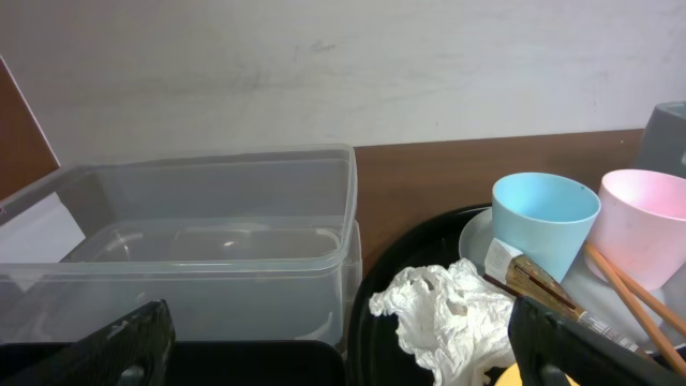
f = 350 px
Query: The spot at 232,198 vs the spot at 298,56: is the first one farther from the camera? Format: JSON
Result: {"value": false}
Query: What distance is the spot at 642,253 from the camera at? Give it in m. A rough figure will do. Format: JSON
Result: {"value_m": 0.27}
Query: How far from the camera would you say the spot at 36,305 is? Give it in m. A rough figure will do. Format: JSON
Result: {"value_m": 0.26}
